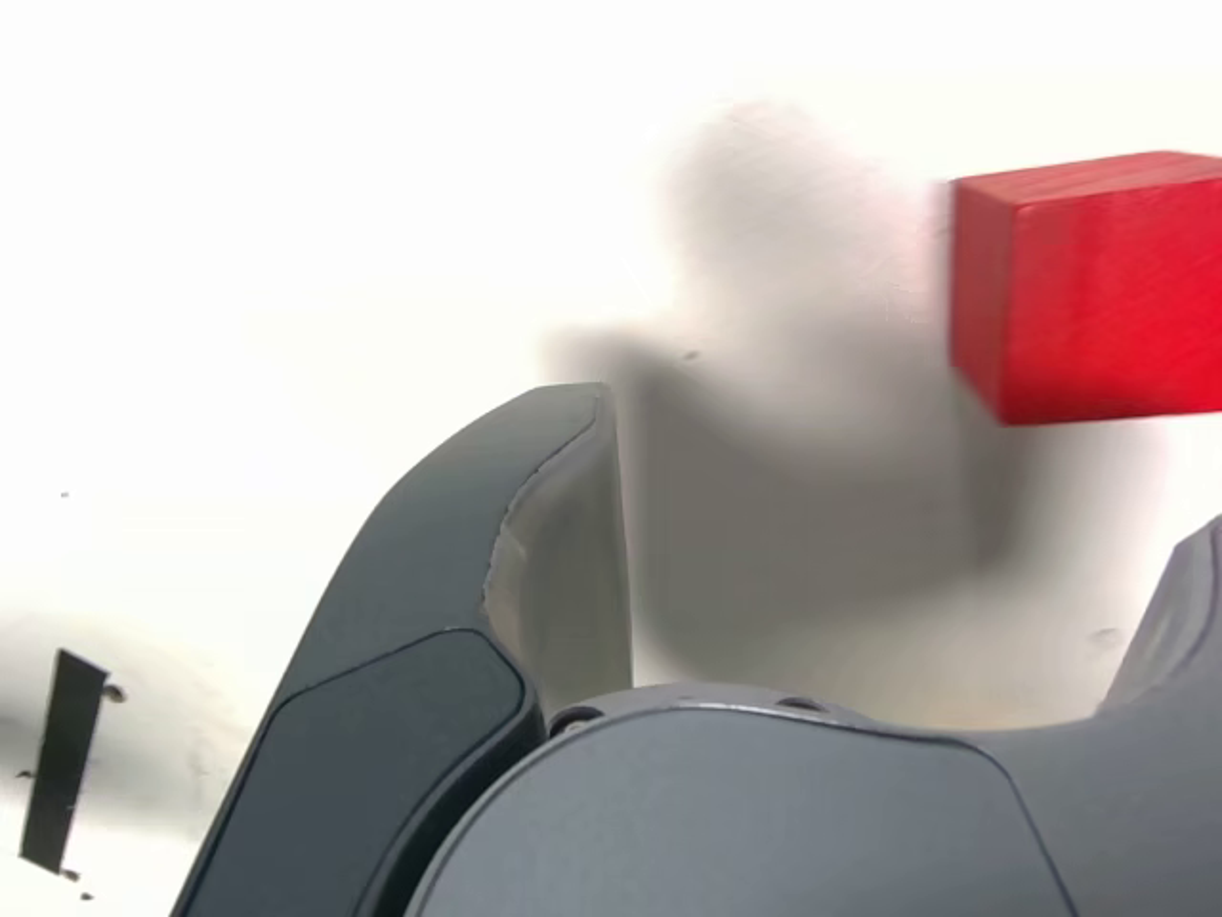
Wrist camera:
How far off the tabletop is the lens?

The camera is at 0.176 m.

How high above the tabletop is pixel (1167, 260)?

Its height is 0.039 m.

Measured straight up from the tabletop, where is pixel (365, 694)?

It's 0.128 m up.

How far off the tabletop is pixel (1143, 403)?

Its height is 0.039 m.

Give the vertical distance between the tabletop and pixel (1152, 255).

Its height is 0.039 m.

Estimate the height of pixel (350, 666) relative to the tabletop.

Its height is 0.125 m.

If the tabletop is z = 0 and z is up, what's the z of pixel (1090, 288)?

It's 0.039 m up.

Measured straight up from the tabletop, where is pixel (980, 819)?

It's 0.137 m up.

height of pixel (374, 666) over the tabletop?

It's 0.125 m up.

